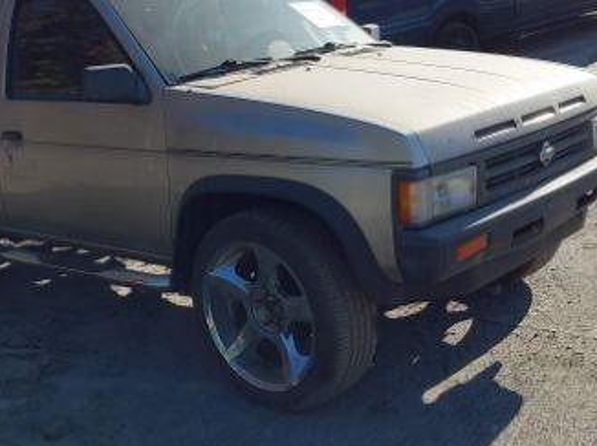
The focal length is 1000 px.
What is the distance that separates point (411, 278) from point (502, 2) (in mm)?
9223

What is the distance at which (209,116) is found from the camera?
13.8ft

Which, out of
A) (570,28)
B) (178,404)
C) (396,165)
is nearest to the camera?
(396,165)

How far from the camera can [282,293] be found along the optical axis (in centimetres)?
416

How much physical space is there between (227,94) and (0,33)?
1.66 m

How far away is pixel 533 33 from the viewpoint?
14.3 metres

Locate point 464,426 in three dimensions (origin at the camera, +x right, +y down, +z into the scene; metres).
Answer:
(0.64, 0.79, 3.99)

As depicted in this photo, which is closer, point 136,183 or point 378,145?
point 378,145

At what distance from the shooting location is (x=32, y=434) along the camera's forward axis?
4.20m

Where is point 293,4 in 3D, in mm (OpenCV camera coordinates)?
(-24, -1187, 5384)

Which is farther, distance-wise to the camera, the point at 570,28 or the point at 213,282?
the point at 570,28

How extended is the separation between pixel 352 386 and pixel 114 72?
1.72m

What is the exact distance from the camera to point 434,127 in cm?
381

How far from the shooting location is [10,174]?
5.18 metres

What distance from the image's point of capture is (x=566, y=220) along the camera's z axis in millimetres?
4343

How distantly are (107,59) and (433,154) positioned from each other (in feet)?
5.83

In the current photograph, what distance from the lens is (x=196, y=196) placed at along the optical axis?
4294mm

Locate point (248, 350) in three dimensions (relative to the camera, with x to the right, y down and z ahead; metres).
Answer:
(-0.22, 0.55, 4.35)

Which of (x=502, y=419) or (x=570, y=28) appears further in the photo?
(x=570, y=28)

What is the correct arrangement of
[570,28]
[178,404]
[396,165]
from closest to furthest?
[396,165], [178,404], [570,28]

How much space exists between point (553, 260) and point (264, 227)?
2.29 m

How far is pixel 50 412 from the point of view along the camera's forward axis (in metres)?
4.39

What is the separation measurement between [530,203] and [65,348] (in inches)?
96.4
